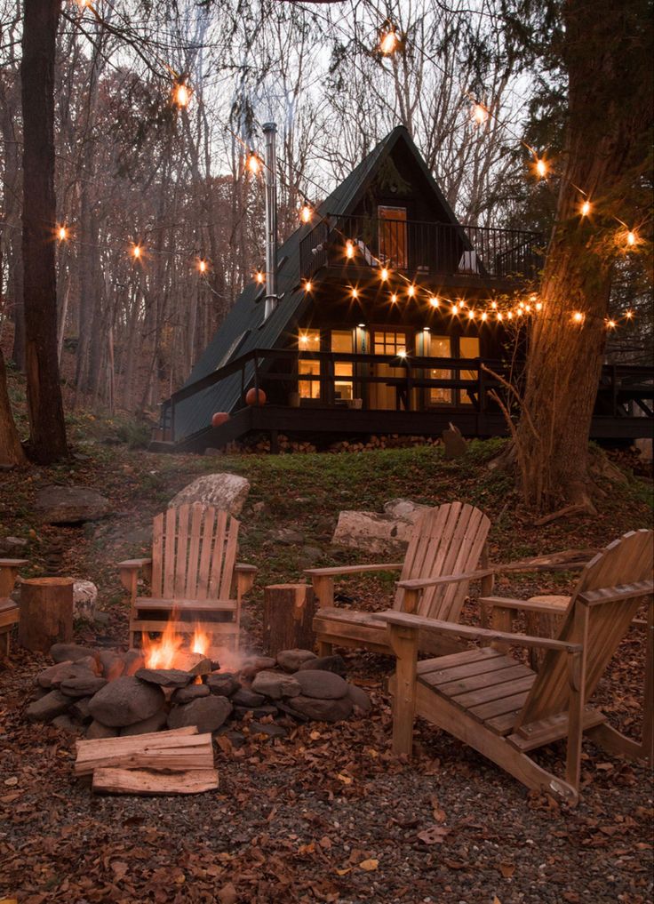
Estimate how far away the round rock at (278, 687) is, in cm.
361.9
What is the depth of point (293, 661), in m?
4.094
